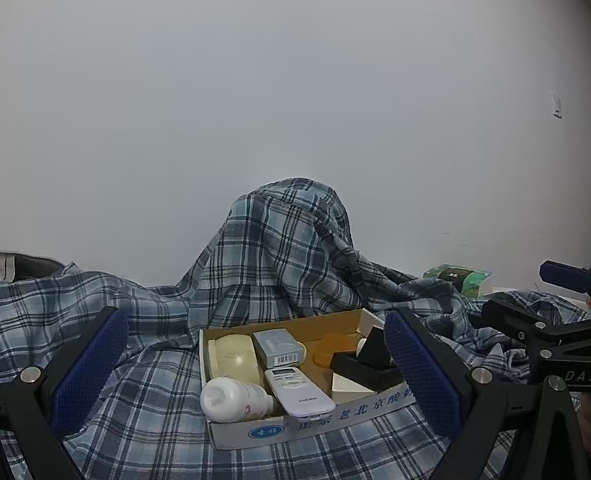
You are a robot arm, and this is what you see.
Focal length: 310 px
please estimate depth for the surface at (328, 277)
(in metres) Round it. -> It's about 0.43 metres away.
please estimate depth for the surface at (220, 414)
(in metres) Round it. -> It's about 0.21 metres away.
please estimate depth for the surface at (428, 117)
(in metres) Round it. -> It's about 0.62 metres away.
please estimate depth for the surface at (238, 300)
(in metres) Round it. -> It's about 0.40 metres away.
